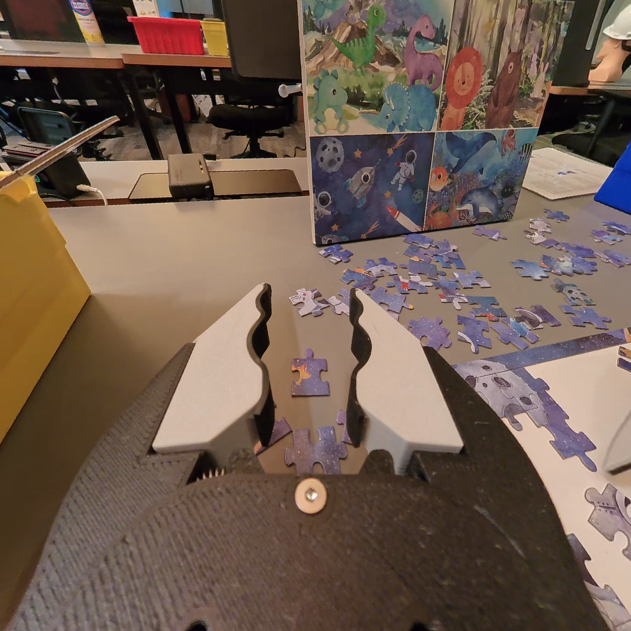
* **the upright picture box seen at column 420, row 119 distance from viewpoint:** 11 inches.
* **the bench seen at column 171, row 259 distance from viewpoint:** 11 inches.
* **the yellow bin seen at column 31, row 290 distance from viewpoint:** 7 inches.
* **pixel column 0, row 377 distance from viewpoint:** 6 inches.
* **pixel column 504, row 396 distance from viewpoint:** 8 inches.
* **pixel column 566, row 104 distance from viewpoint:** 70 inches.
